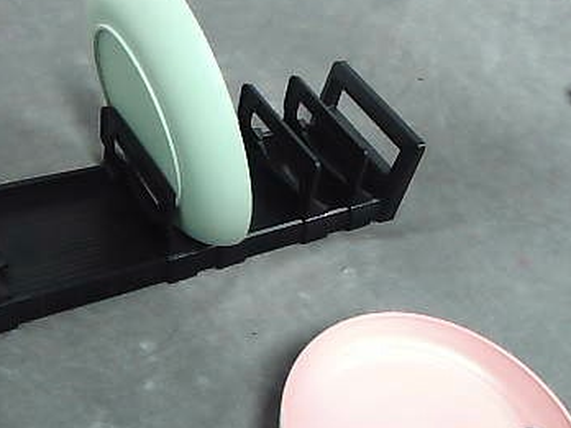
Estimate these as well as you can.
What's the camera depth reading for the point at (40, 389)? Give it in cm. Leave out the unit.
44.0
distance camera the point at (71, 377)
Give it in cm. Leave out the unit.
45.1
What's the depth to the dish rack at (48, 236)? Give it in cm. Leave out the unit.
52.3
